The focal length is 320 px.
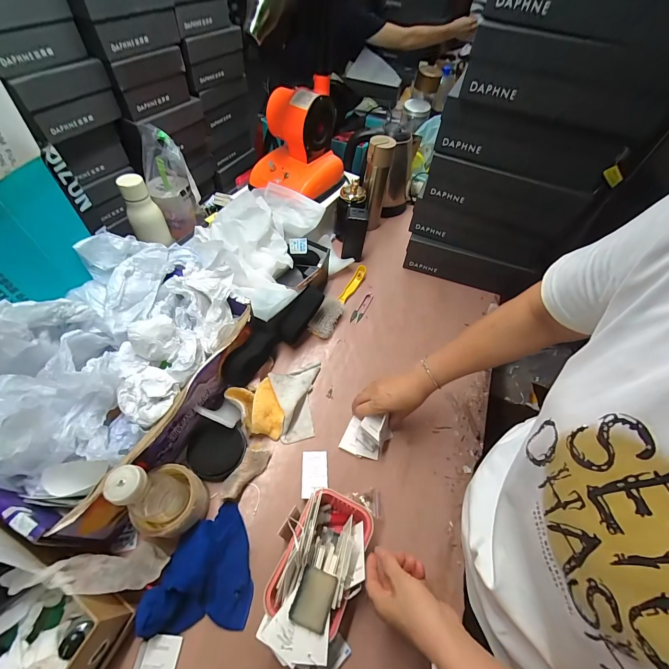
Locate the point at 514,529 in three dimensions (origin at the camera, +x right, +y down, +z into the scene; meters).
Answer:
(0.174, 0.188, 0.306)

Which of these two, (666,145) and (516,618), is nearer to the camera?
(516,618)

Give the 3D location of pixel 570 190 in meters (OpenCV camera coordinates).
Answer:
(0.407, -0.250, 0.550)

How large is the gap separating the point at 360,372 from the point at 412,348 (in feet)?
0.45

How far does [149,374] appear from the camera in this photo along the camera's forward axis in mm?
461

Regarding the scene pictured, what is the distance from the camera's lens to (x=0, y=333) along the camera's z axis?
1.325ft

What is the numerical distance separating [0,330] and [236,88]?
2.569 ft

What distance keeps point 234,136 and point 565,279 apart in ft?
3.04

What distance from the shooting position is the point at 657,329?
0.677 ft

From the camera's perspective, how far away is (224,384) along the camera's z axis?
0.57 metres

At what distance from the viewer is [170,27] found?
603mm

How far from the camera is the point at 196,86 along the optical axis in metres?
0.72

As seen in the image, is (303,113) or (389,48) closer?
(303,113)

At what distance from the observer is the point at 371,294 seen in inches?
30.99

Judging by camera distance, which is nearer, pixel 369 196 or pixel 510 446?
pixel 510 446

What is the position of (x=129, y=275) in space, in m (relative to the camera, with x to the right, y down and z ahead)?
(-0.339, -0.097, 0.526)

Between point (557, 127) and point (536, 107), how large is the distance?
4.6cm

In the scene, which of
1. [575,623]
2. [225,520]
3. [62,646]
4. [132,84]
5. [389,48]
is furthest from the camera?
[389,48]

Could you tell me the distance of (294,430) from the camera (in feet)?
1.92

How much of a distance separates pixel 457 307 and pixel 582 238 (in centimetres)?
36.0

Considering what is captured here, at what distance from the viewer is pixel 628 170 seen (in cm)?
67.9

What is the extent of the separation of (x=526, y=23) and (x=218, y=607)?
3.086 feet

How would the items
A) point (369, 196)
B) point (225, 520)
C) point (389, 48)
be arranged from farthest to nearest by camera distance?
point (389, 48) → point (369, 196) → point (225, 520)
